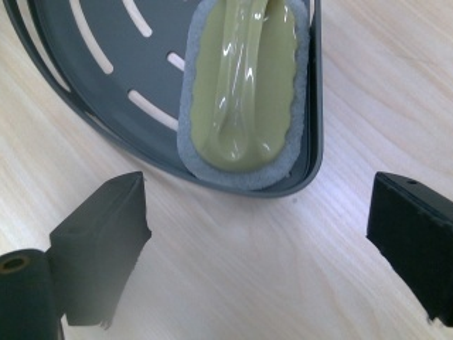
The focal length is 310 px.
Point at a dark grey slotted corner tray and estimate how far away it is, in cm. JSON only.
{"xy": [143, 74], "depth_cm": 22.9}
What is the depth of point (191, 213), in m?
0.22
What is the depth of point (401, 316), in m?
0.20
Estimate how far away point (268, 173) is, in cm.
18.6
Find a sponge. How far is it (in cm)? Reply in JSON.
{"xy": [252, 174], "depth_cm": 18.5}
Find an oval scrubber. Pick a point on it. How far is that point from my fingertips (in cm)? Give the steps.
Where the fingertips would meet: at (254, 187), depth: about 11.2 cm
Oval scrubber: at (247, 57), depth: about 17.5 cm
Ahead = object depth - fingertip depth = 17.5 - 11.2 = 6.3 cm
Right of the fingertips: about 0.1 cm
Down from the fingertips: about -7.1 cm
Distance = sqrt(ahead^2 + right^2 + down^2) = sqrt(6.3^2 + 0.1^2 + (-7.1)^2) = 9.5 cm
